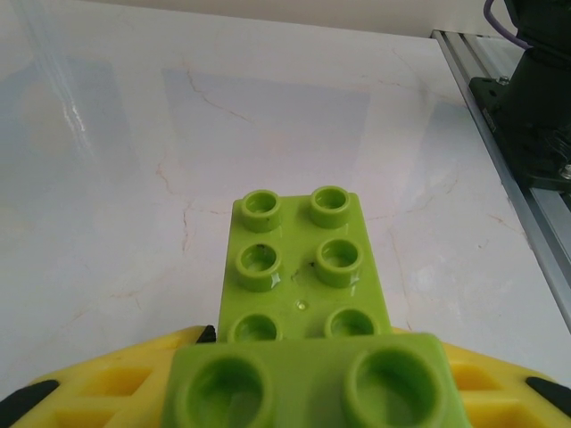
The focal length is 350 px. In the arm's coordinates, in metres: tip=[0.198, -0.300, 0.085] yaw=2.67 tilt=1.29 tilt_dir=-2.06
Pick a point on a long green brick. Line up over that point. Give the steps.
Long green brick: pixel (303, 259)
Spot straight below the gripper: (291, 343)
Gap right in the picture ≈ 0.002 m
Gap up in the picture ≈ 0.008 m
Picture right, in the arm's axes = (cos(yaw), sin(yaw)) = (cos(2.67), sin(2.67)) = (-0.891, 0.454)
Picture up, in the arm's axes = (-sin(yaw), cos(yaw)) = (-0.454, -0.891)
Move = gap right * picture right + gap up * picture up = 0.002 * (-0.891, 0.454) + 0.008 * (-0.454, -0.891) = (-0.005, -0.006) m
Target = tip + move = (0.198, -0.300) + (-0.005, -0.006) = (0.193, -0.306) m
Distance to move = sqrt((-0.005)^2 + (-0.006)^2) = 0.008 m
Lined up already (within 0.02 m)? 0.008 < 0.02, so yes
